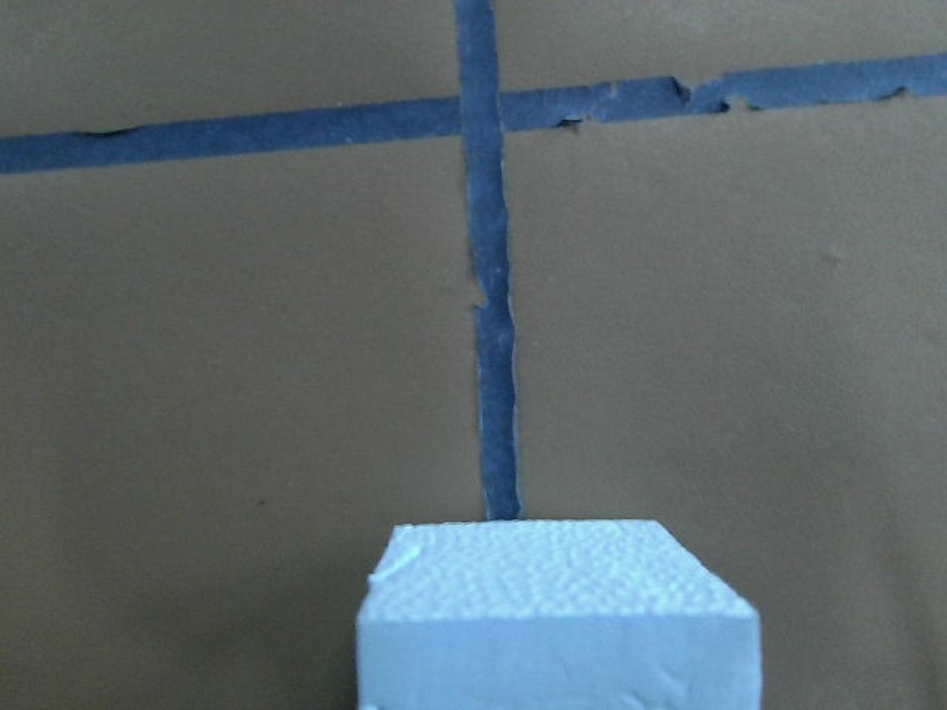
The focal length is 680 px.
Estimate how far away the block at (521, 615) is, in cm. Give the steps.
Real span ≈ 5.9 cm
Endpoints: (358, 615), (756, 615)
Apparent span = 756 − 358 = 398 px
Depth = focal length × real span / apparent span = 680 × 5.9 / 398 = 10.1 cm
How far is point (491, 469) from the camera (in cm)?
16.3
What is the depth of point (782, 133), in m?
0.162
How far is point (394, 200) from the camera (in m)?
0.168
